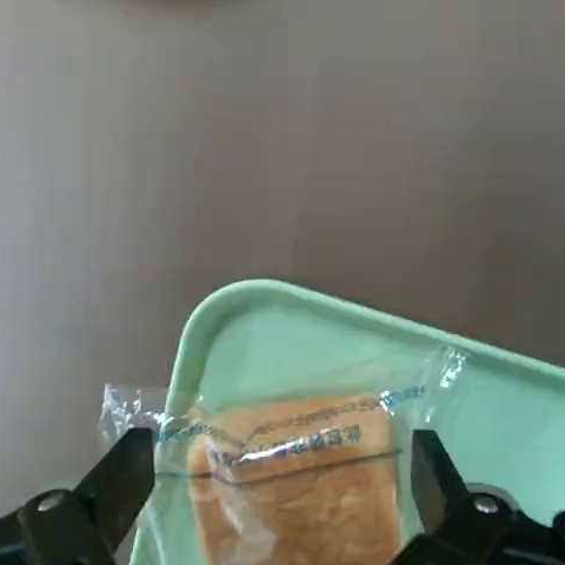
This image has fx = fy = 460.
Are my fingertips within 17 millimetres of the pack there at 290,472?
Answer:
No.
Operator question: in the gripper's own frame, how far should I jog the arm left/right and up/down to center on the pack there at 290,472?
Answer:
1 millimetre right; 23 millimetres down.
